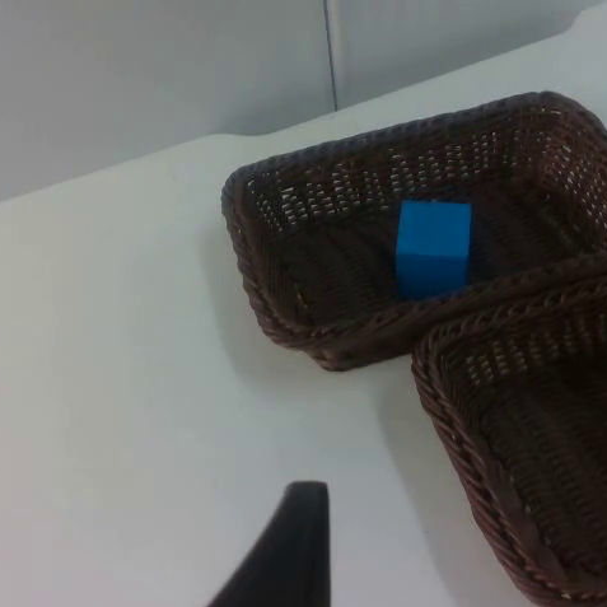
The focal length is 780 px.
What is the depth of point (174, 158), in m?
0.727
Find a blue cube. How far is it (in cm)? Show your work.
Location: (434, 228)
Edge pixels: (396, 249), (468, 252)
Size in pixels = sqrt((468 - 396)^2 + (252 - 249)^2) = 72 px
Physical size: about 4.9 cm
Depth = focal length * physical size / size in pixels = 780 * 4.9 / 72 = 53.1 cm
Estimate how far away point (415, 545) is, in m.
0.461
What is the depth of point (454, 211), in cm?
54.8
